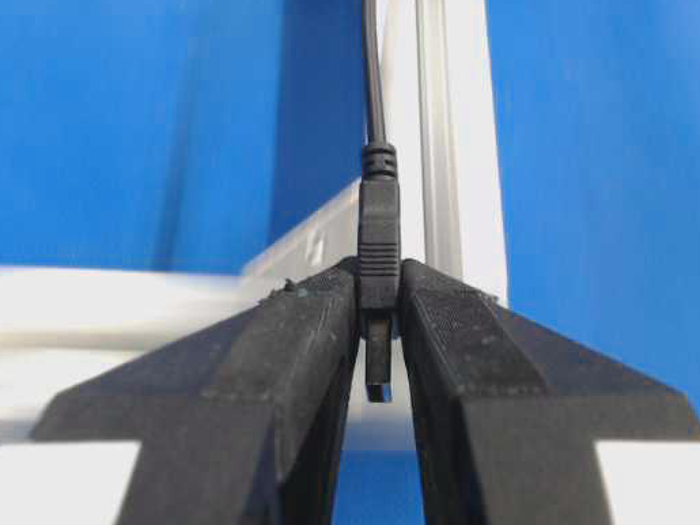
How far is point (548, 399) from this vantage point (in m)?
0.074

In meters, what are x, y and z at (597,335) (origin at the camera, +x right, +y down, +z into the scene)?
(0.063, 0.018, 0.218)

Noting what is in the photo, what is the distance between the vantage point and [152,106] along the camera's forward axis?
23.0 cm

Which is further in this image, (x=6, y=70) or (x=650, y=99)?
(x=650, y=99)

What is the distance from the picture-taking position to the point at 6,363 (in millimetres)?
175

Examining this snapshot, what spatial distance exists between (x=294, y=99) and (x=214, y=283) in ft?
0.223

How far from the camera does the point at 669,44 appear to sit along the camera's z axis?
268 millimetres

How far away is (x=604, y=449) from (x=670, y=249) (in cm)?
17.9

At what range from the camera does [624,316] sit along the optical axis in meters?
0.222

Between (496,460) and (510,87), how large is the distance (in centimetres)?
20.0

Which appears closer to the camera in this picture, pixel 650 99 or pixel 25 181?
pixel 25 181

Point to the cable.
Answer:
(371,64)

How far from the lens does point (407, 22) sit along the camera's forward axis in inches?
8.46

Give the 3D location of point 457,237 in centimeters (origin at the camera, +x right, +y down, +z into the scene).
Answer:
(2.3, -0.5, 18.3)

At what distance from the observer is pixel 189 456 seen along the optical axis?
0.223 ft

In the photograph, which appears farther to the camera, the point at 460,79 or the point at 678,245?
the point at 678,245

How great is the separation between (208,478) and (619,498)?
0.031 metres

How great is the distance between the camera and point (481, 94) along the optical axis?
0.660 feet
